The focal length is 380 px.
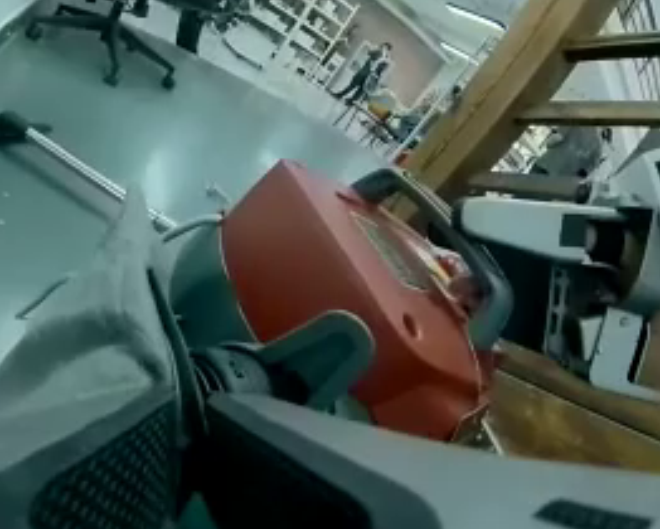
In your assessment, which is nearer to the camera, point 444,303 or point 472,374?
point 472,374

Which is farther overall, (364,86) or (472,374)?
(364,86)

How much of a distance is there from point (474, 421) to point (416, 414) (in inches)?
2.05

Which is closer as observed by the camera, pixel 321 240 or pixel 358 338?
pixel 358 338

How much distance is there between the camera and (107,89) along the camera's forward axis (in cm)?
104.6

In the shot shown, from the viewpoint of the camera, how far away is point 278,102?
265.9 cm

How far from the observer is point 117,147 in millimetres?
853

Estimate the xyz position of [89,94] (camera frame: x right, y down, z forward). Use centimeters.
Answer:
(-72.8, -54.0, 94.1)

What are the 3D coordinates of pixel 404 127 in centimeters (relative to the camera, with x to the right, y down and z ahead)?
(105.5, -178.7, 507.4)

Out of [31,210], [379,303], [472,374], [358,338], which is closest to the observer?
[358,338]

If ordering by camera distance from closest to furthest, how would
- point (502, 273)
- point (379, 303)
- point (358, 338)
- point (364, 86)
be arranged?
point (358, 338) → point (379, 303) → point (502, 273) → point (364, 86)

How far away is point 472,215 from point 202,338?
0.173 m

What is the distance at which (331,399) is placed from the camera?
0.152m

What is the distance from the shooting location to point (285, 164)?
8.79 inches

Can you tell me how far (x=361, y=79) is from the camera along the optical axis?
508.3cm

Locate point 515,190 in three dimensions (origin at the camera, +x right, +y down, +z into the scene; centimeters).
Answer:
(48.2, -17.6, 99.4)

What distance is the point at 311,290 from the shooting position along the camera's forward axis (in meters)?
0.184

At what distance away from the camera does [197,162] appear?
1119 millimetres

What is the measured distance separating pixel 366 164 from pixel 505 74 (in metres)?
2.015

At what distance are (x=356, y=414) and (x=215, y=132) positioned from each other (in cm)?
143.7

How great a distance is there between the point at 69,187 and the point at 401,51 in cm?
594.1

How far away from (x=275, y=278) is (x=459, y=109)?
3.351 ft

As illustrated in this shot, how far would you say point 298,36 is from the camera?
488.1 centimetres
